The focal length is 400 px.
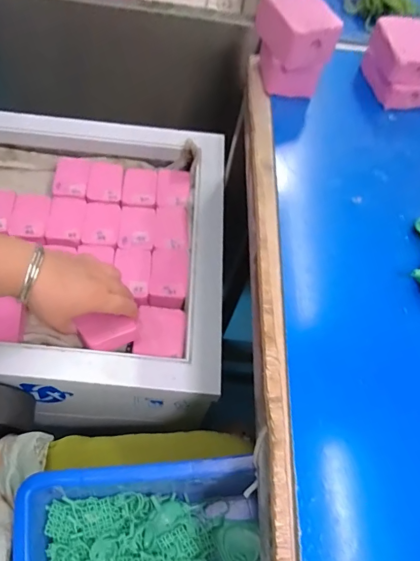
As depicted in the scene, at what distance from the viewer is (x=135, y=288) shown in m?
0.486

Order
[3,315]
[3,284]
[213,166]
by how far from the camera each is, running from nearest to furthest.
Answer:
[3,284] < [3,315] < [213,166]

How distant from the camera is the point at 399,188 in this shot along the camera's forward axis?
391 mm

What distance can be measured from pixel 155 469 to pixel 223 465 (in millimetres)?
51

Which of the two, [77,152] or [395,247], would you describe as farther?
[77,152]

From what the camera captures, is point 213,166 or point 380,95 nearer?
point 380,95

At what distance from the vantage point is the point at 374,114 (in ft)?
1.488

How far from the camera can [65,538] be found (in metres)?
0.276

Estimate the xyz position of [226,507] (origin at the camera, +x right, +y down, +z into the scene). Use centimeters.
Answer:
(1.5, 20.1, 32.6)

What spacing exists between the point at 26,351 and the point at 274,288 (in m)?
0.262

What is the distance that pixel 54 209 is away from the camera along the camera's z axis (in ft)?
1.774

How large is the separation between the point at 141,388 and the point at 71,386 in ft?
0.247

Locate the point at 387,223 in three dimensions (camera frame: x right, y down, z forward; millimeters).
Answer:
(135, -37, 363)

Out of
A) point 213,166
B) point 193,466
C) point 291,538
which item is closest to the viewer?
point 291,538

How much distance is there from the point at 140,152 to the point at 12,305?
30.4cm

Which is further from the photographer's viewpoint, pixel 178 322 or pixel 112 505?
pixel 178 322

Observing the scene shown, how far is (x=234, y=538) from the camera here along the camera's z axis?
304mm

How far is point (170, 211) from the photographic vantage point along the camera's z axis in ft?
1.889

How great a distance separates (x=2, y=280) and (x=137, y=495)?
0.223 meters

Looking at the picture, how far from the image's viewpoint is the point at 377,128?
17.33 inches

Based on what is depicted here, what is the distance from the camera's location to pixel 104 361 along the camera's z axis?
1.326ft

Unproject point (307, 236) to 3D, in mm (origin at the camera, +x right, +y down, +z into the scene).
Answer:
(71, -28, 346)

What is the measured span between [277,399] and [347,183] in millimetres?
209
